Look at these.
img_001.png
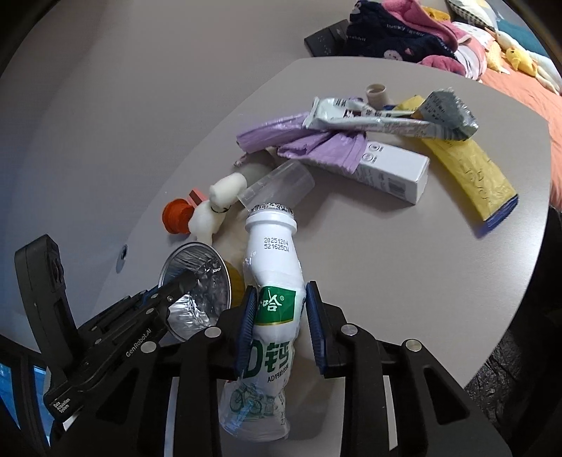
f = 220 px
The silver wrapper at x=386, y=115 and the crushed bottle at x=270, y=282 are 150 millimeters apart.
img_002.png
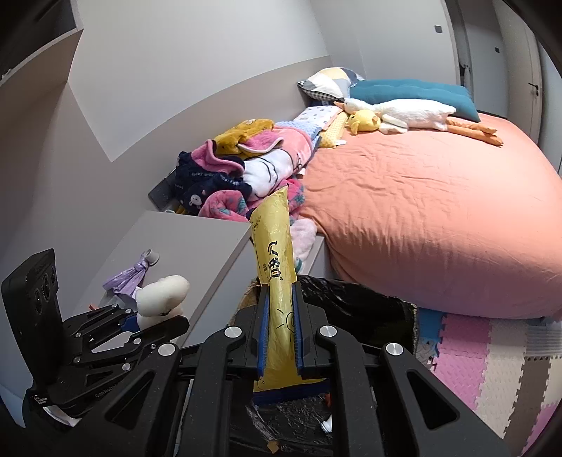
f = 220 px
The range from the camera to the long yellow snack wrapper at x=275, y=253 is 121 millimeters.
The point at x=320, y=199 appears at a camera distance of 822 millimeters.
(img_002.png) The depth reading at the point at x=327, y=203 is 798 millimeters.
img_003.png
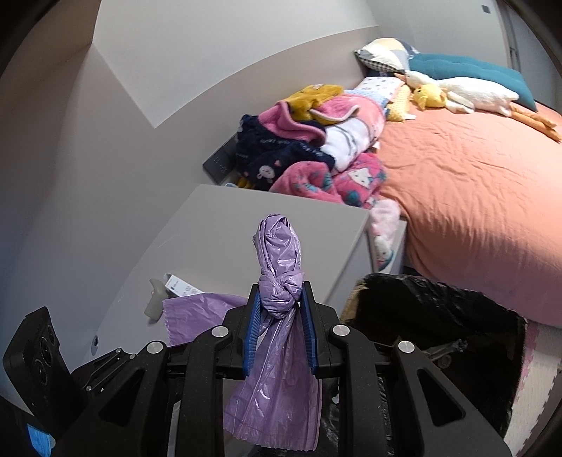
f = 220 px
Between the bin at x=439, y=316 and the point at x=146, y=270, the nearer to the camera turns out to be the bin at x=439, y=316.
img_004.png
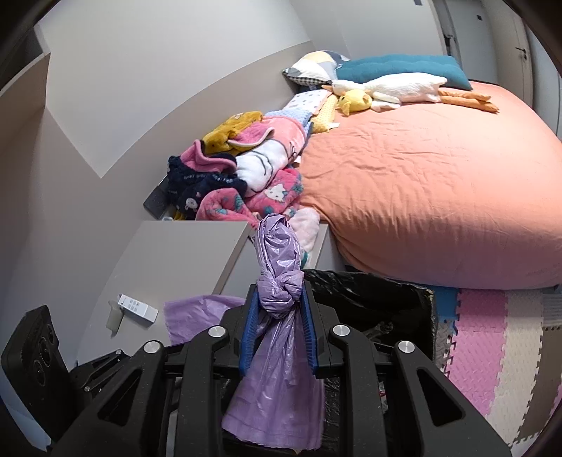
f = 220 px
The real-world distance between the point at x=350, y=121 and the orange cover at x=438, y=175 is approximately 619 millimeters.
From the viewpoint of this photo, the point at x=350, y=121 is 1017 millimeters away.
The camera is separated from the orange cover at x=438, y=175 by 594 millimeters.
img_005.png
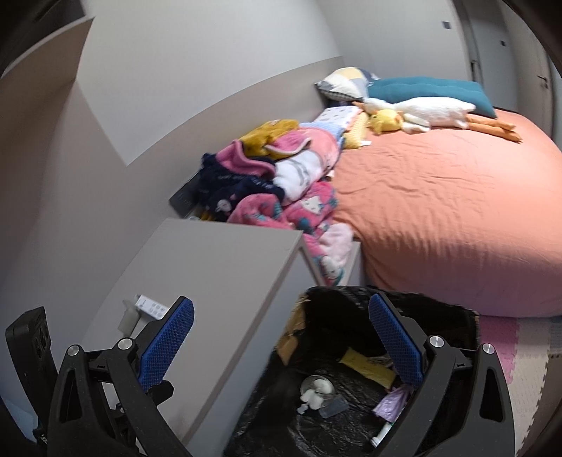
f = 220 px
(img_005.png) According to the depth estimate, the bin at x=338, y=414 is 343 millimeters from the camera.
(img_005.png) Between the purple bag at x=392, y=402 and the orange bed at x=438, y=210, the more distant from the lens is the orange bed.
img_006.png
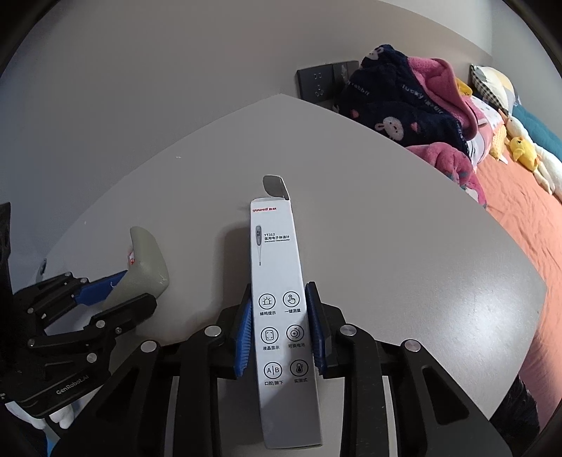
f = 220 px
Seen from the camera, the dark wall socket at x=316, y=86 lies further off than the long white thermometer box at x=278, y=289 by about 252 millimeters.
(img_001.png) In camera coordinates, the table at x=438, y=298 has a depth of 104 millimeters.
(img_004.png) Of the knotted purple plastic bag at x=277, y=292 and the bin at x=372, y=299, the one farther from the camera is the bin.
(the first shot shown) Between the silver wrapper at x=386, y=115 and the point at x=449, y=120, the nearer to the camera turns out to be the point at x=449, y=120.
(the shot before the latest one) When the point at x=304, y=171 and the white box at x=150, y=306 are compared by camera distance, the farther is the point at x=304, y=171.
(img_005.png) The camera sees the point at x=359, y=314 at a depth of 345 millimeters.
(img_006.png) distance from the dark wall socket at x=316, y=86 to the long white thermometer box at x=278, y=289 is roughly 421 millimeters
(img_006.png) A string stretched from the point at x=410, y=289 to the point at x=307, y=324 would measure 82 millimeters.
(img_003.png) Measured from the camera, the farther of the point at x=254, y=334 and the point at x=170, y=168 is the point at x=170, y=168.
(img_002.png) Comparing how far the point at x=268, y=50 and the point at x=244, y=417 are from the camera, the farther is the point at x=268, y=50.
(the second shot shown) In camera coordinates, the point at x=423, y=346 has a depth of 680 millimeters.
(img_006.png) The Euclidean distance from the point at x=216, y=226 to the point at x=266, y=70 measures 301 millimeters.
